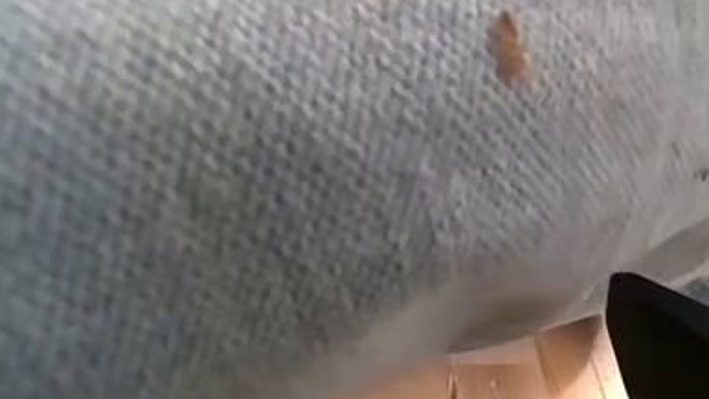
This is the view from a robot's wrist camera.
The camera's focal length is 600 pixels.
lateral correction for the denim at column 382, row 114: Left.
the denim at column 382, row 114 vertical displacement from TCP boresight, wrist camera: Up: 0.044 metres.
